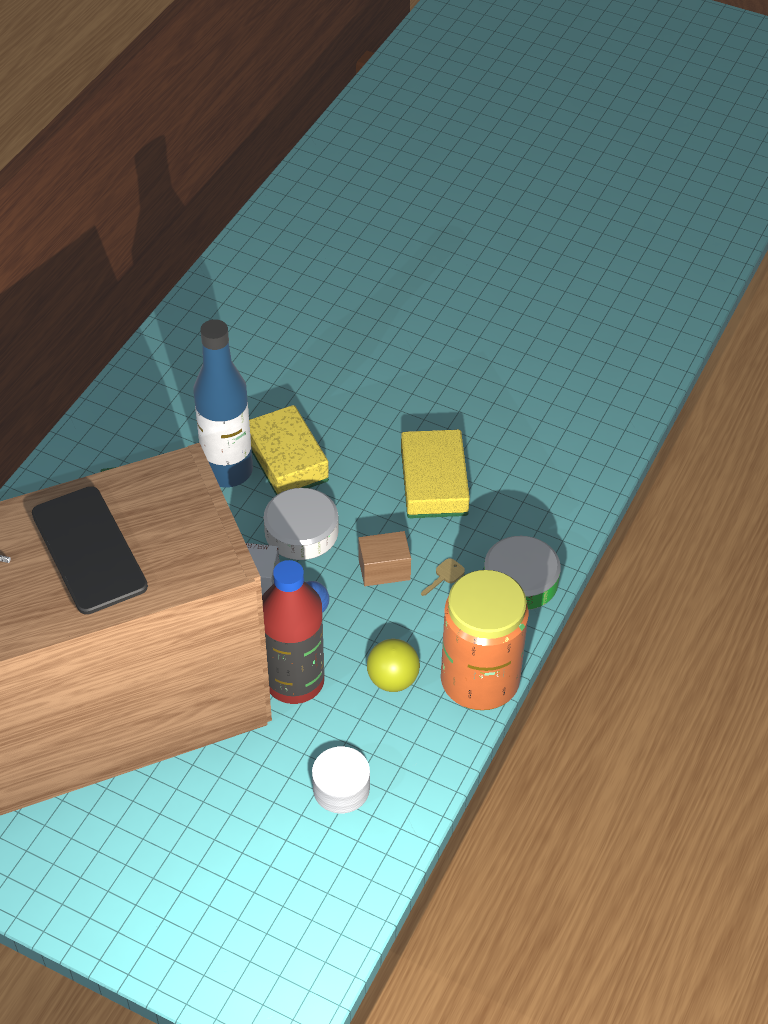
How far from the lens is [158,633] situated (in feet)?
5.204

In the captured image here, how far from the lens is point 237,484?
1.989 meters

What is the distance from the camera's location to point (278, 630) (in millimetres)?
1696

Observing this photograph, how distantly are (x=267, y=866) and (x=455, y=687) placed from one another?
0.273m

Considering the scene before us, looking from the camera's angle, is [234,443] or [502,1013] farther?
[502,1013]

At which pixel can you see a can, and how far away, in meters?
(527,567), 1.872 meters

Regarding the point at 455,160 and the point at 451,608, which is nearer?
the point at 451,608

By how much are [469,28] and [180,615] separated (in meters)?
1.342

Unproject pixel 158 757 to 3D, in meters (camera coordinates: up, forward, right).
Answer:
(-0.254, 1.744, -0.234)

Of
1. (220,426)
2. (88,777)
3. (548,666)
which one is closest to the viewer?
(88,777)

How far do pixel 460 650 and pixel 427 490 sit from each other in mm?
285

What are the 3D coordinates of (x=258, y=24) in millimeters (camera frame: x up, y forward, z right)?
(704, 2431, -181)

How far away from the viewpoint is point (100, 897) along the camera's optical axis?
5.421ft

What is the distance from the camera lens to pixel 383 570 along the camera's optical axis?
6.168 ft

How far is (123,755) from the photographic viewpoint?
5.629ft

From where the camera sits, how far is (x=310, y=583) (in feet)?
6.074

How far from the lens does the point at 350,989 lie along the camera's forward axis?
5.230ft

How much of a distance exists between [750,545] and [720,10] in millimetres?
878

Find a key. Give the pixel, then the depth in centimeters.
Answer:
(446,574), 190.4 centimeters
